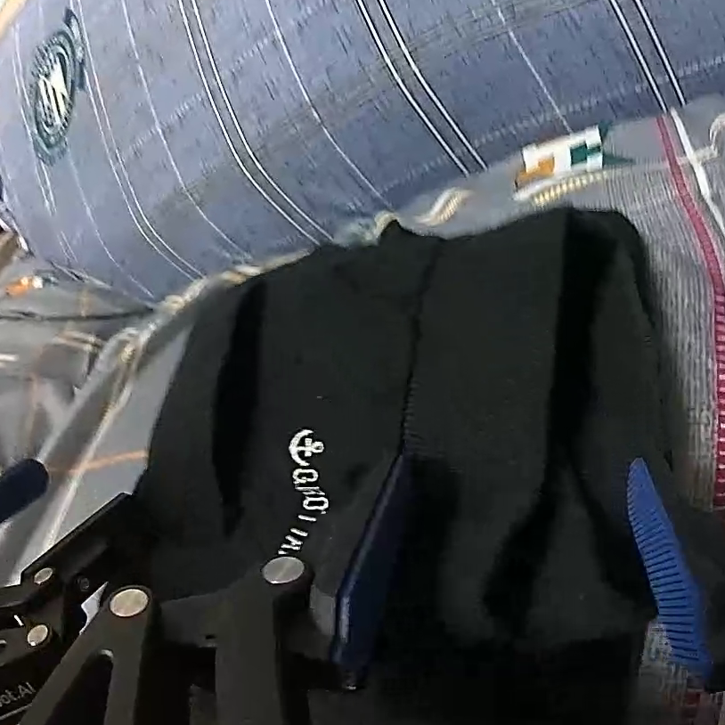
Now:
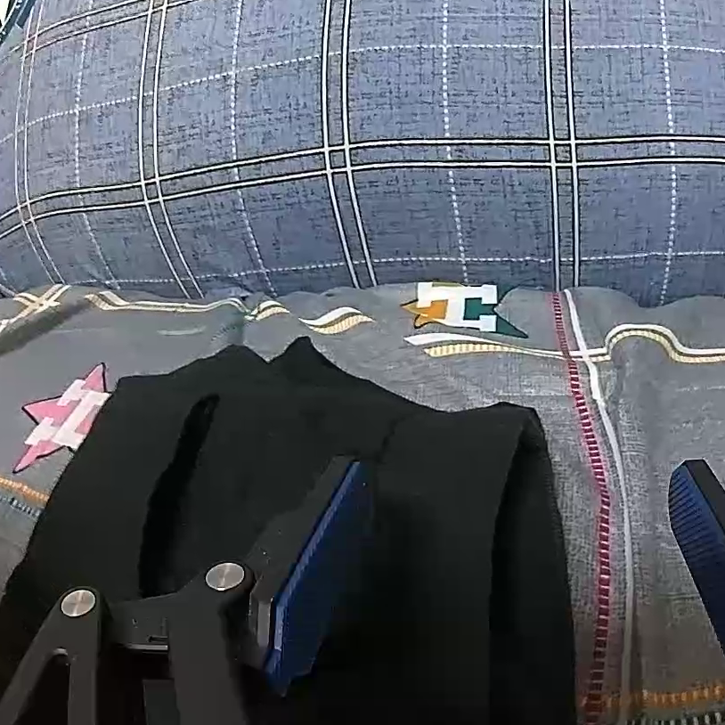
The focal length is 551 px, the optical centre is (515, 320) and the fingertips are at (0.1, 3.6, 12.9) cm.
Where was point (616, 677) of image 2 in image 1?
out of view
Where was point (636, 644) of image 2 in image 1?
out of view
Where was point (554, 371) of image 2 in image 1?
[660, 181]
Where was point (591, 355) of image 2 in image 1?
[699, 157]
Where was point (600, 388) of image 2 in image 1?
[708, 183]
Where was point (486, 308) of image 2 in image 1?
[592, 150]
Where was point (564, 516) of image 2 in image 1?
[668, 313]
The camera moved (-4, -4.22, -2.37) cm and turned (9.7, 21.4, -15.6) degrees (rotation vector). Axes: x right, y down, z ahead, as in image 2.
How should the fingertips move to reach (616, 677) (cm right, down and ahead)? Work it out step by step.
Same point in image 1: out of view, so can't triangulate
Depth by eye ≈ 15.1 cm
Right of the camera ≈ 3.3 cm
Down from the camera ≈ 11.7 cm
Offset = (right, down, depth) - fingertips = (3.3, 11.7, 15.1) - (0.1, 3.6, 12.9) = (3.2, 8.1, 2.2) cm
Between the fingers? no
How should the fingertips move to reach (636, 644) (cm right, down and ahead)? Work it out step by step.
Same point in image 1: out of view, so can't triangulate
Depth by eye ≈ 16.2 cm
Right of the camera ≈ 4.2 cm
Down from the camera ≈ 11.1 cm
Offset = (right, down, depth) - fingertips = (4.2, 11.1, 16.2) - (0.1, 3.6, 12.9) = (4.1, 7.5, 3.3) cm
Between the fingers? no
